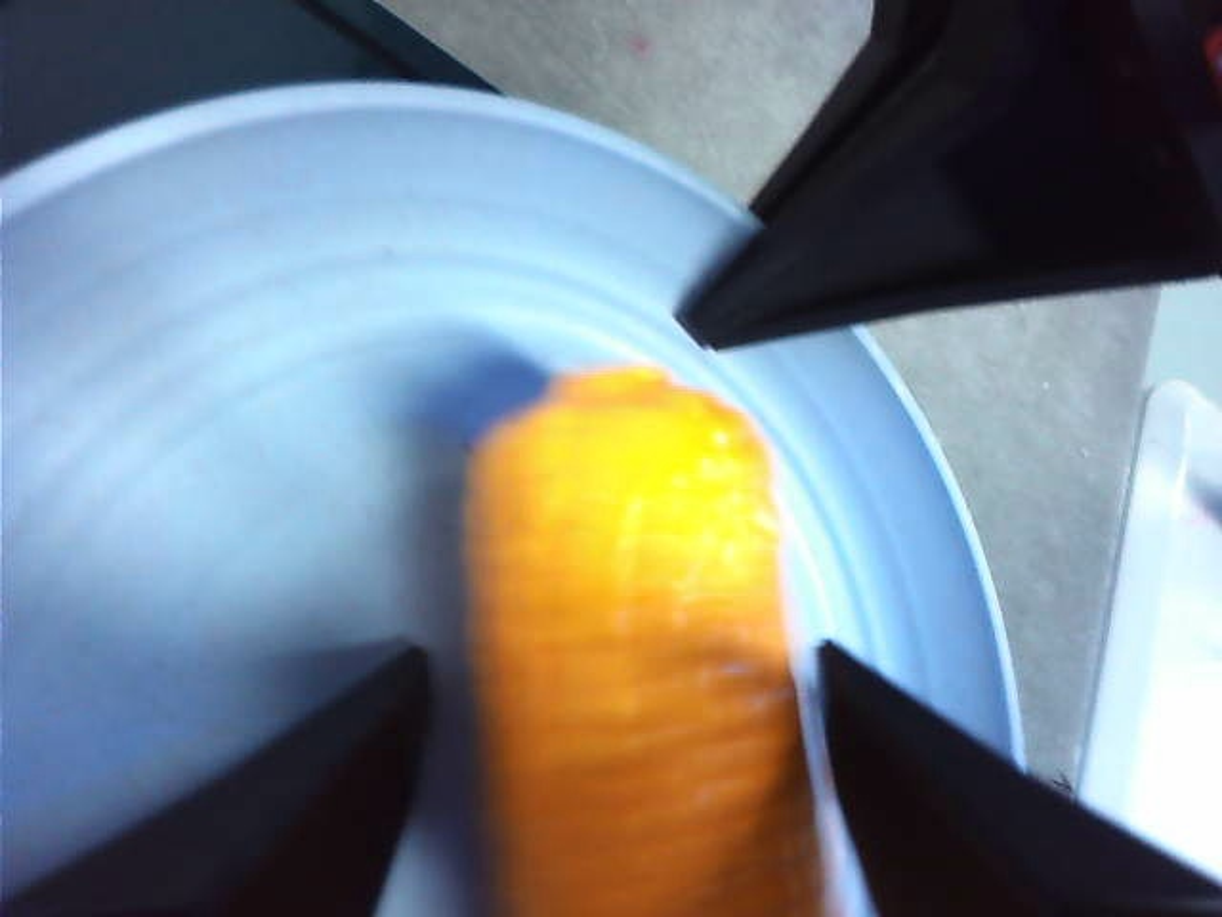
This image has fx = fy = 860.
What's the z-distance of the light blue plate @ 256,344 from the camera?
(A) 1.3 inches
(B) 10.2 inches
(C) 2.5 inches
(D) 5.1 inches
D
